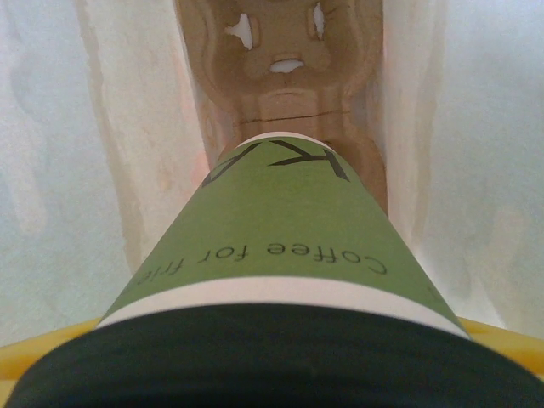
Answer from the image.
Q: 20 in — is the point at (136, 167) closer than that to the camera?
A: yes
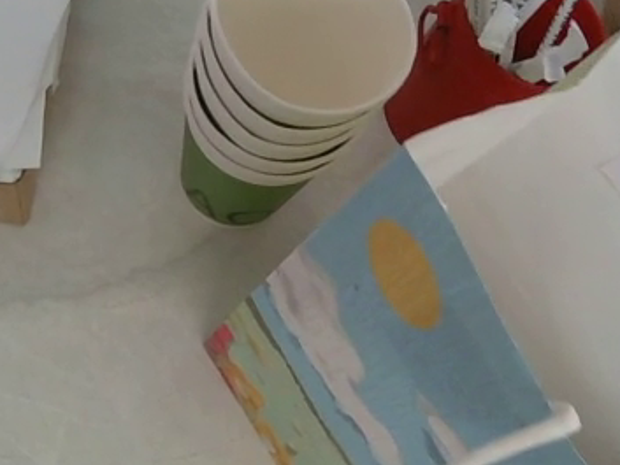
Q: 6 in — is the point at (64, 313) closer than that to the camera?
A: no
